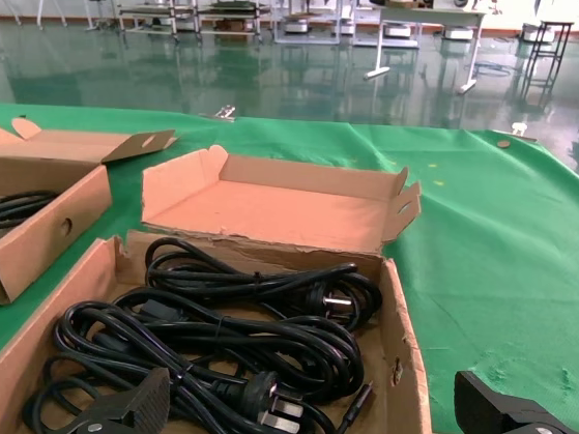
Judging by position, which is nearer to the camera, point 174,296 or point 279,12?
point 174,296

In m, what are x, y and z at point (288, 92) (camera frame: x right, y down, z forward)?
(-0.007, -0.978, 3.189)

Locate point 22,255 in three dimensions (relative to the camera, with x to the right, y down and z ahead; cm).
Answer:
(-23.1, 3.3, 35.4)

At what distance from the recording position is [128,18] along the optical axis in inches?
195.81

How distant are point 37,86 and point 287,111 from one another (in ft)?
7.01

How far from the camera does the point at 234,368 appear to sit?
29.4cm

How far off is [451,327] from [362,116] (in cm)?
256.7

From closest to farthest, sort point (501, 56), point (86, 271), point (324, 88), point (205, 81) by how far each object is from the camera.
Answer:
point (86, 271) → point (324, 88) → point (205, 81) → point (501, 56)

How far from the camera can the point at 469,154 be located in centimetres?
60.8

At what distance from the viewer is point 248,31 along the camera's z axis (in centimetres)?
474.2

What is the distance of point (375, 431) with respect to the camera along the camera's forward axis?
25.5 centimetres

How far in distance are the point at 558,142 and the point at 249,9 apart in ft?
11.97

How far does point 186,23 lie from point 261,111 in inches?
111.44

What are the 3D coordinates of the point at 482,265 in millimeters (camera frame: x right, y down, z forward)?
(189, 48, 392)

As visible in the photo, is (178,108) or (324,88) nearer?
(178,108)

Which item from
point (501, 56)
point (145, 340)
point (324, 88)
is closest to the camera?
point (145, 340)

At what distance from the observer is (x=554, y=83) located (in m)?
3.37

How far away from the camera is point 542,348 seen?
1.007ft

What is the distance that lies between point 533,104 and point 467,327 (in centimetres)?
322.7

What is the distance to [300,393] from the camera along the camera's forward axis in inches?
10.62

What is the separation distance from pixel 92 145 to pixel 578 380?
2.191ft

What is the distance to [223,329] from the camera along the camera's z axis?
0.29m

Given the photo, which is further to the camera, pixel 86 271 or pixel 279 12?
pixel 279 12
